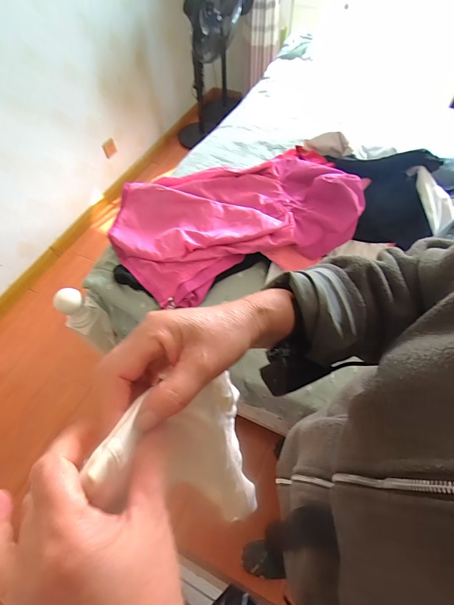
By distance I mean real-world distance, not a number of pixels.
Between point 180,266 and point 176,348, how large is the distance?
0.625 metres

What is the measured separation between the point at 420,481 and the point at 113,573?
17.0 cm

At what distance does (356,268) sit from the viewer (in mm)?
286

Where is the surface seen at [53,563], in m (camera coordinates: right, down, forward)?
(-0.074, 0.111, 0.131)

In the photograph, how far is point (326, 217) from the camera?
0.815m

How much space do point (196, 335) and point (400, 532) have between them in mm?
169

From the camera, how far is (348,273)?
28.5cm

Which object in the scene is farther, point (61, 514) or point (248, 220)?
point (248, 220)

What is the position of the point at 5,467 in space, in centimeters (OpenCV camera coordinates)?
(-82.0, 61.3, 114.8)

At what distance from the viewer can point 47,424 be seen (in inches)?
48.89

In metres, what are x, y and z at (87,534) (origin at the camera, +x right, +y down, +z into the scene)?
(-0.064, 0.105, 0.141)

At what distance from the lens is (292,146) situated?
3.392 feet

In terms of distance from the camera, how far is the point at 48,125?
1.347m

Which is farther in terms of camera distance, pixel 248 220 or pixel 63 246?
pixel 63 246

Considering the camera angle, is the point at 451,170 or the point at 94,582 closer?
the point at 94,582

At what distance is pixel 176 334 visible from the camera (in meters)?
0.203

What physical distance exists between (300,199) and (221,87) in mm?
1725

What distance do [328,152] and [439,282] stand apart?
0.888 m

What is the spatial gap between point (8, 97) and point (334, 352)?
5.167 ft

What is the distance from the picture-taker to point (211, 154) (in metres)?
1.028

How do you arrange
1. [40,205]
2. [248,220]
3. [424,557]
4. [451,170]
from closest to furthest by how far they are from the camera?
1. [424,557]
2. [248,220]
3. [451,170]
4. [40,205]

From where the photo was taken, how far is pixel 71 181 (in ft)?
5.108

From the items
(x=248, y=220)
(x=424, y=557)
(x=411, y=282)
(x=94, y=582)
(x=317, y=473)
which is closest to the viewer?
(x=94, y=582)
